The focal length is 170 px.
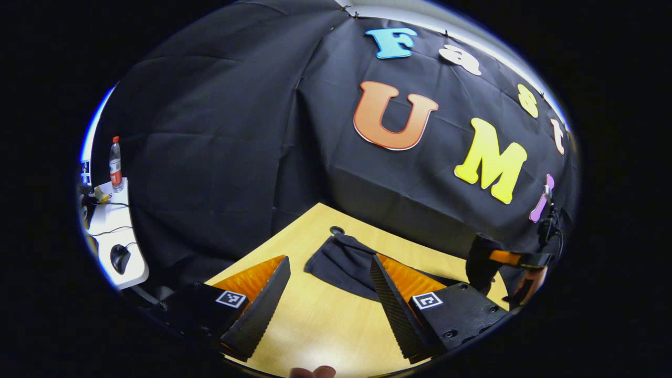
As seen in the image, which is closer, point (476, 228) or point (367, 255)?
point (367, 255)

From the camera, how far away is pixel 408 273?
102 millimetres

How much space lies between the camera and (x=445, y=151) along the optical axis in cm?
49.4

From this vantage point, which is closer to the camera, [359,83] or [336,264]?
[336,264]

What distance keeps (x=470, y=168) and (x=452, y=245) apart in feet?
1.227

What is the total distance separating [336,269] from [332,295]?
8.2 centimetres

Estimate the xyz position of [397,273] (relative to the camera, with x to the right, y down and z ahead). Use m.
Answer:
(0.046, 0.068, 0.104)

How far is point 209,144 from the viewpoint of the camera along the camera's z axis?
1.583 feet

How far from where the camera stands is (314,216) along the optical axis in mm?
585

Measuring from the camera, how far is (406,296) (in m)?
0.074

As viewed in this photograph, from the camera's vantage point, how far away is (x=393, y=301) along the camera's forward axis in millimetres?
78

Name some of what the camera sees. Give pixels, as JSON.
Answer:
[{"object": "white desk", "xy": [112, 236]}, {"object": "wooden table", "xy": [315, 325]}, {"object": "bottle", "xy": [115, 163]}, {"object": "mouse", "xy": [121, 258]}, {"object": "waist", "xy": [480, 258]}]

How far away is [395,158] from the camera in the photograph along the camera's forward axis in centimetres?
56.5

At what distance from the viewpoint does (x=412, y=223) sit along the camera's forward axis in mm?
602

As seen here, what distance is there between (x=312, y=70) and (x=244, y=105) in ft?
1.086

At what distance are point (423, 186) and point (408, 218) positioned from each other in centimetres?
15.3

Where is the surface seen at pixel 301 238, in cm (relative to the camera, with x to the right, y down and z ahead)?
(-9.5, 14.5, 44.5)

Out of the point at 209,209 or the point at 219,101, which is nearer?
the point at 219,101
